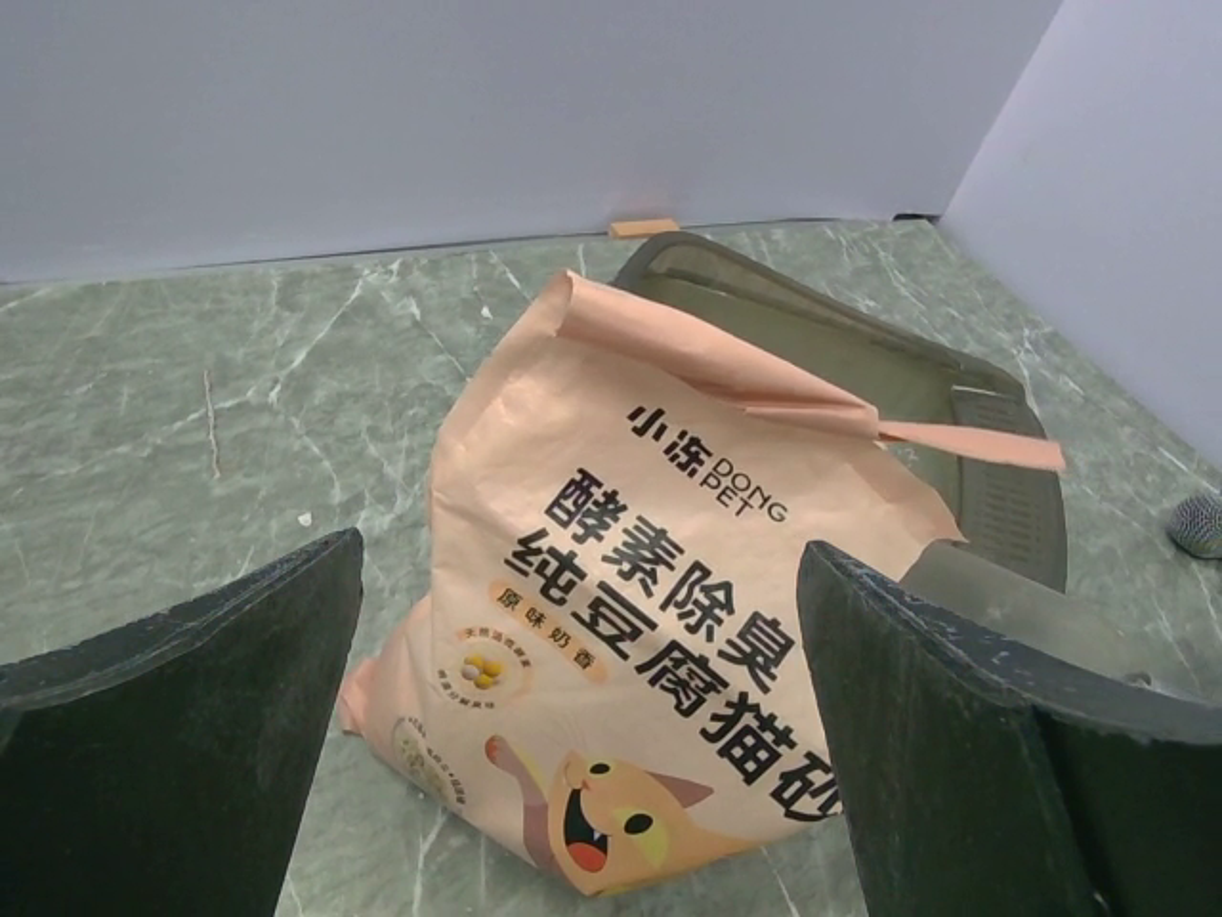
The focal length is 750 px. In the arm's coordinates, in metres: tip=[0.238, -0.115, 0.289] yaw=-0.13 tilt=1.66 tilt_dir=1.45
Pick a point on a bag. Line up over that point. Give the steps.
Bag: pixel (596, 692)
Where the gripper would land: (480, 911)
Offset right in the image ≈ 0.028 m
Offset up in the image ≈ 0.042 m
Image right, in the arm's axes = (cos(yaw), sin(yaw)) = (cos(-0.13), sin(-0.13)) = (0.992, -0.130)
Image up, in the arm's axes = (-sin(yaw), cos(yaw)) = (0.130, 0.992)
Move = offset right · image right + offset up · image up = 0.028 · (0.992, -0.130) + 0.042 · (0.130, 0.992) = (0.033, 0.038) m
Goal = tip + move = (0.238, -0.115) + (0.033, 0.038) = (0.271, -0.077) m
Length of the move = √(0.033² + 0.038²) = 0.050 m
Lined up to begin with (within 0.02 m)? 0.050 ≥ 0.02, so no
